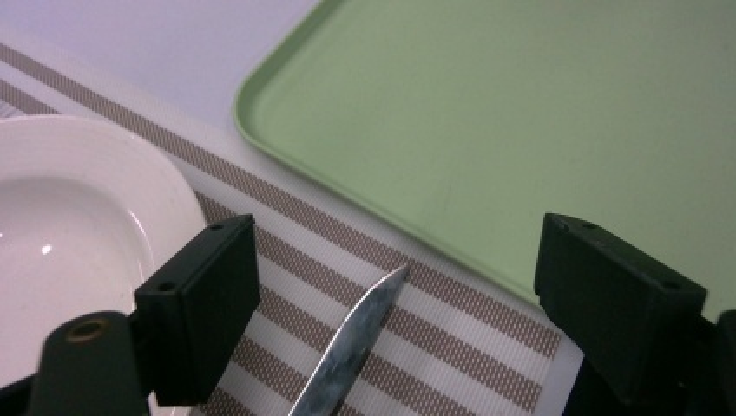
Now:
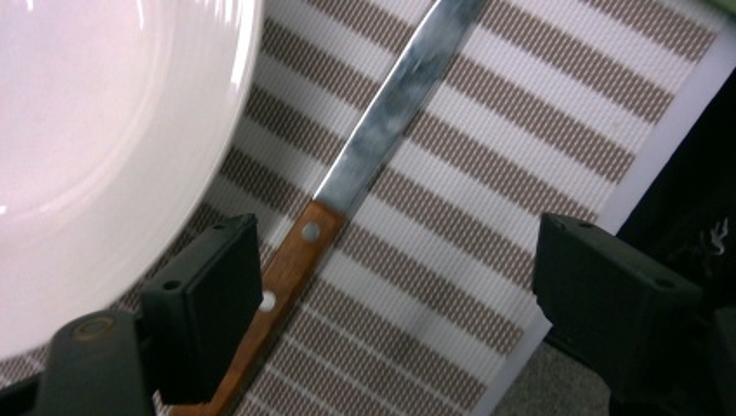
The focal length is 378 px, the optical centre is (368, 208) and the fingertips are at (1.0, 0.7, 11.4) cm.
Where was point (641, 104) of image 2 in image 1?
[517, 394]
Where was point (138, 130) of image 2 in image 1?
out of view
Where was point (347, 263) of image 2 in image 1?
out of view
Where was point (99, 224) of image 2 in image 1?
out of view
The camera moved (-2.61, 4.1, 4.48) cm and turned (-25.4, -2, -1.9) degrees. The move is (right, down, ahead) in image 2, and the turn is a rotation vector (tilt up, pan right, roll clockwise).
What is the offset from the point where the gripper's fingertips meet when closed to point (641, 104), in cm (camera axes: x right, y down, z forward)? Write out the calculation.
Same point in image 1: (517, 394)
Lens distortion: small
With the camera's turn undone = (517, 394) rotated by (25.4, 2, 1.9) degrees = (513, 219)
Parallax in x = 513 - 641 = -128 px
Pixels from centre = 513 - 368 = 145 px
Depth = (focal length · move right - pixels from centre · move ahead) / parallax = (378 · (-2.61) - 145 · 4.48) / (-128) = (-986.58 - 649.6) / (-128) = -1636.18 / (-128) = 12.8 cm
Right of the camera ≈ 9.4 cm
Down from the camera ≈ -3.6 cm
From the fingertips = (right, down, depth) - fingertips = (9.4, -3.6, 12.8) - (1.0, 0.7, 11.4) = (8.4, -4.3, 1.4) cm
Between the fingers? no
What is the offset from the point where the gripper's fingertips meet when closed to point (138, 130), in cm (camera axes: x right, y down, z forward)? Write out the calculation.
Same point in image 1: out of view, so can't triangulate
Depth ≈ 13.5 cm
Right of the camera = (x - centre x) · depth / focal length = (138 - 368) · 13.5 / 378 = -8.2 cm
Down from the camera = (y - centre y) · depth / focal length = (130 - 208) · 13.5 / 378 = -2.8 cm
From the fingertips = (right, down, depth) - fingertips = (-8.2, -2.8, 13.5) - (1.0, 0.7, 11.4) = (-9.2, -3.5, 2.1) cm
Between the fingers? no
